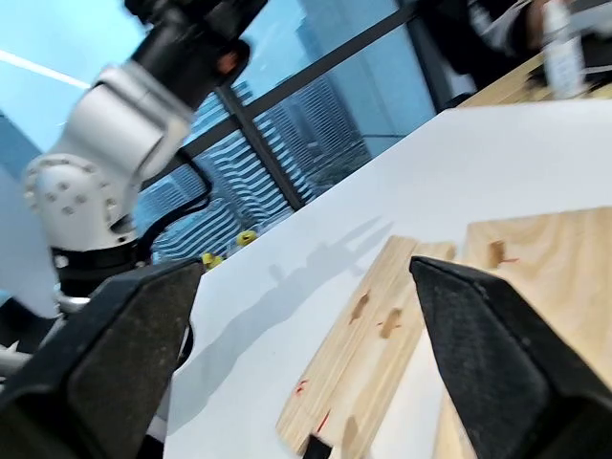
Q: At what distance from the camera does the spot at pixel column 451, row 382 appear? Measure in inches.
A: Roughly 3.0 inches
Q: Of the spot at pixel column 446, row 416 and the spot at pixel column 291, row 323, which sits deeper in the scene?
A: The spot at pixel column 291, row 323
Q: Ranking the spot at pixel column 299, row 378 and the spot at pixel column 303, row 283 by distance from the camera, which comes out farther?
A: The spot at pixel column 303, row 283
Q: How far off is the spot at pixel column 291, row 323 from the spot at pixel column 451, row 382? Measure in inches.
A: Roughly 11.0 inches
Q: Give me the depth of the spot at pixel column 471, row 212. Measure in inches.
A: Roughly 13.4 inches
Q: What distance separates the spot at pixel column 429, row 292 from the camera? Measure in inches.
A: Roughly 3.4 inches
